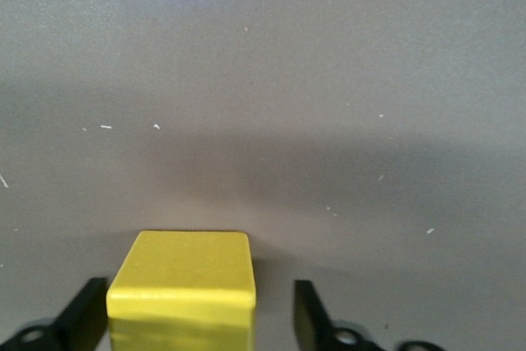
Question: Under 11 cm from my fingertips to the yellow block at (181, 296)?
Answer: Yes

